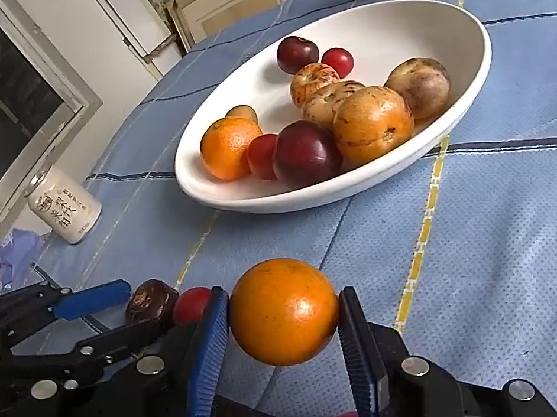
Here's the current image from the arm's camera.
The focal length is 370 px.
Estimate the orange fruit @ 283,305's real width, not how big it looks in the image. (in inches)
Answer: About 1.4 inches
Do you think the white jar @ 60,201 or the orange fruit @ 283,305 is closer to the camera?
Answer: The orange fruit
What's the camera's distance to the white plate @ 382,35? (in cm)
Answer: About 30.5 centimeters
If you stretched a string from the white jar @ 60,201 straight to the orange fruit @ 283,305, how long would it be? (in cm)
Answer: About 36.0 centimeters
